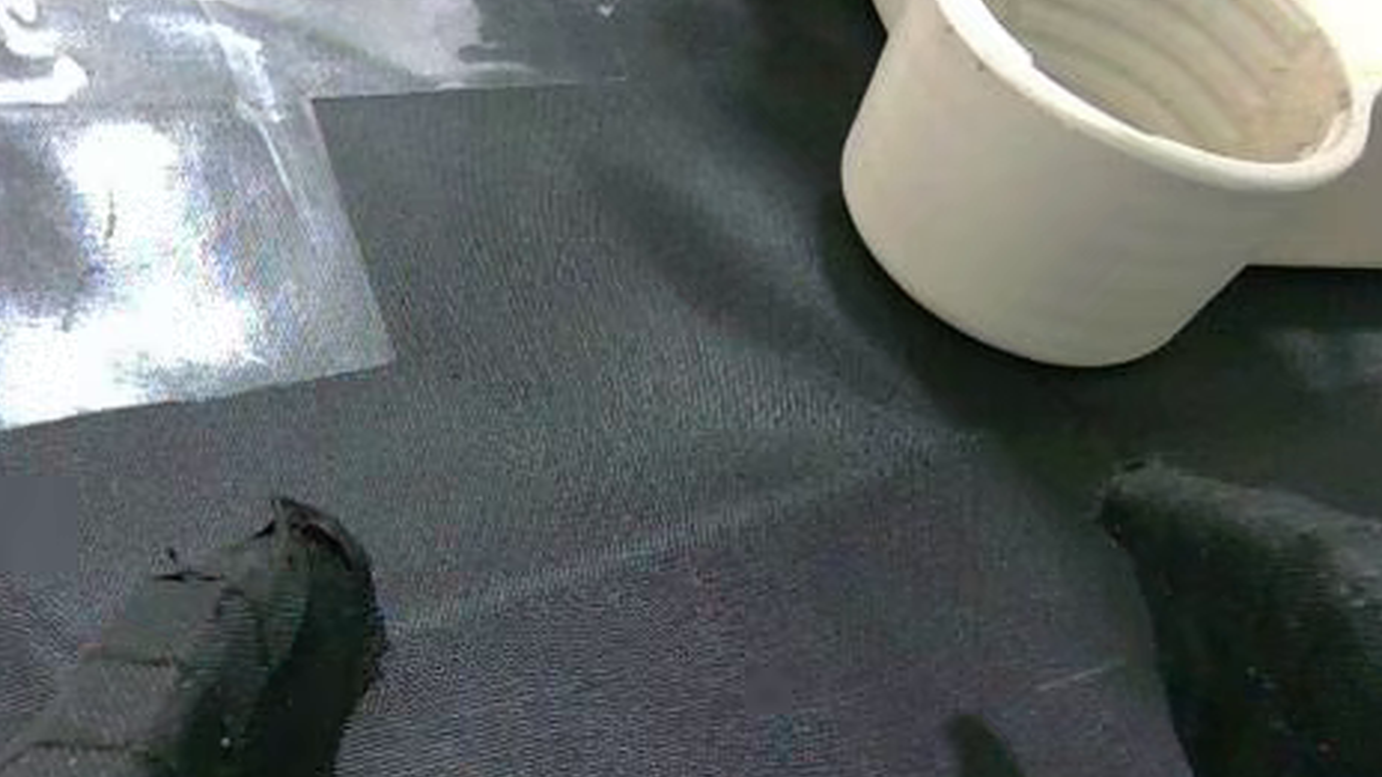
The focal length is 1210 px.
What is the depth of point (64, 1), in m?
0.184
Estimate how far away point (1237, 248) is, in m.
0.160
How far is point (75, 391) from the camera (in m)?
0.146
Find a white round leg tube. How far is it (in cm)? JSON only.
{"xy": [1115, 25], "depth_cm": 18.9}
